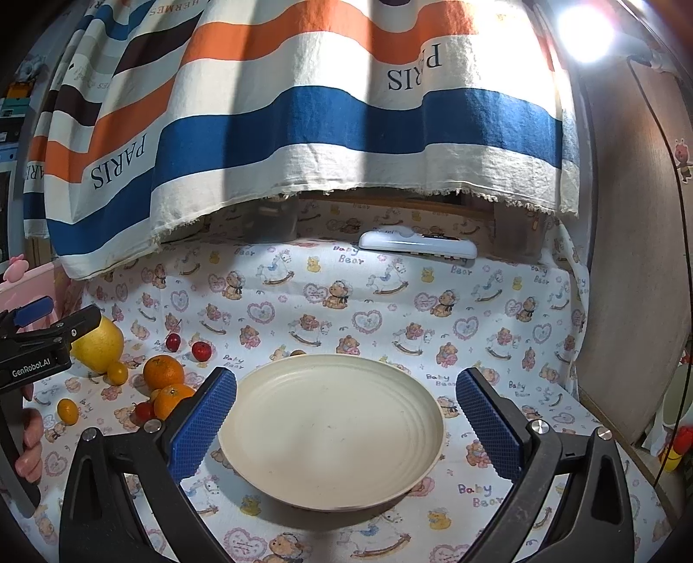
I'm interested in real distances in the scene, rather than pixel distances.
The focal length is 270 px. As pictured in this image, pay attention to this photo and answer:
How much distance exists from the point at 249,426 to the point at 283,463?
51 millimetres

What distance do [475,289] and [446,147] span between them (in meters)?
0.172

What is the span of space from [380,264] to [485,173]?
0.500 ft

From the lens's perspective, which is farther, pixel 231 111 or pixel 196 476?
pixel 231 111

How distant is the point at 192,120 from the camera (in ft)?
0.632

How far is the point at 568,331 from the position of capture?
0.294m

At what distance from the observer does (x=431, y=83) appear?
21.2 centimetres

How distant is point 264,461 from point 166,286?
284 mm

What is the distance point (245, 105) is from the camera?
0.753ft

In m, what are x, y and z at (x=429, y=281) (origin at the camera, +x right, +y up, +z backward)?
(0.096, 0.013, -0.299)

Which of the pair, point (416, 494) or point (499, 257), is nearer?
point (416, 494)

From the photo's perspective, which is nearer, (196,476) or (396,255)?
(196,476)

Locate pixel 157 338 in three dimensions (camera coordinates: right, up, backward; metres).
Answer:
(-0.295, -0.072, -0.334)

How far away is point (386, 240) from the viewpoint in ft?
0.973

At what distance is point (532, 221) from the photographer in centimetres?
27.7

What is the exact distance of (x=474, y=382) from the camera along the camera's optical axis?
91 mm

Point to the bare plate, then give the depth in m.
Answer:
(331, 438), 0.205 m

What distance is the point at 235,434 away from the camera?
0.623ft
